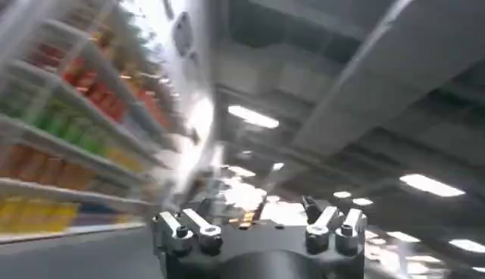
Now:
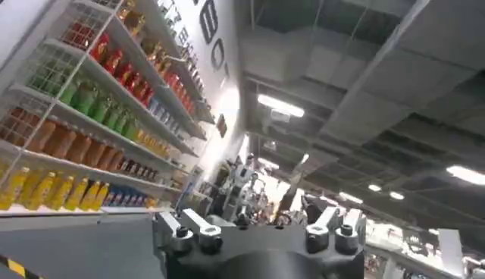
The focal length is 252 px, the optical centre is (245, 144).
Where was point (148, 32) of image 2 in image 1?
[121, 51]
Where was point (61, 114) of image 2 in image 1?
[28, 136]
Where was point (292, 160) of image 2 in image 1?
[265, 168]
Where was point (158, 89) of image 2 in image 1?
[130, 106]
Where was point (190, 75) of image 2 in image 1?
[163, 90]
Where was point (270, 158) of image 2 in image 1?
[243, 166]
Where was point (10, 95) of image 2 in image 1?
out of view
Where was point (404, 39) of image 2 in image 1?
[365, 62]
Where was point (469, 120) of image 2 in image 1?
[422, 134]
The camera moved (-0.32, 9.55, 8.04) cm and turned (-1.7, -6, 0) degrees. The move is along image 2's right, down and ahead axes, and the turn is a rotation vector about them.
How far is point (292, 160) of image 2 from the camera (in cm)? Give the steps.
Same point in image 1: (265, 168)
Lens distortion: small
Corrected for the turn = (265, 168) rotated by (1.7, 6, 0) degrees = (292, 161)
Disparity in y = 161 - 160 = 1 px, too small to triangulate
Depth by eye: about 928.9 cm
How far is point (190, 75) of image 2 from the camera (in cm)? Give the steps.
Same point in image 1: (163, 90)
Lens distortion: small
Corrected for the turn = (163, 90) rotated by (1.7, 6, 0) degrees = (191, 84)
Disparity in y = 84 - 75 = 9 px, too small to triangulate
Depth by eye: about 299.0 cm
